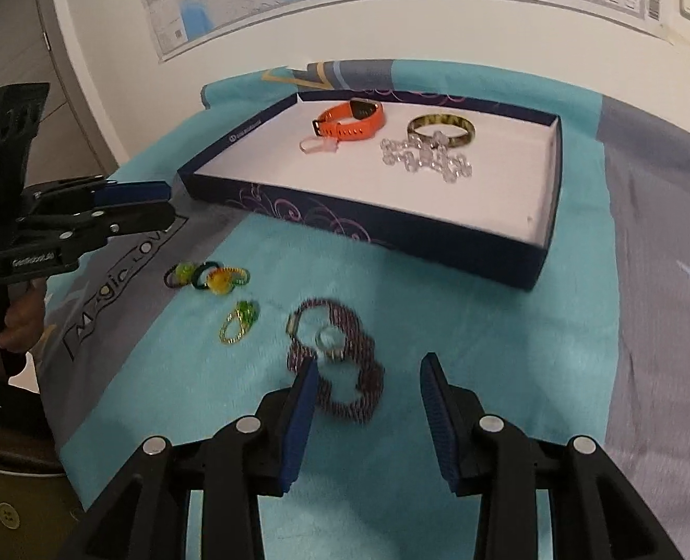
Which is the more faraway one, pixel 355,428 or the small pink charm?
the small pink charm

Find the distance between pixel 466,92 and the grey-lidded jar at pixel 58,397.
no grey-lidded jar in view

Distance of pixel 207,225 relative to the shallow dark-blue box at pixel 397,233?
about 16.0 cm

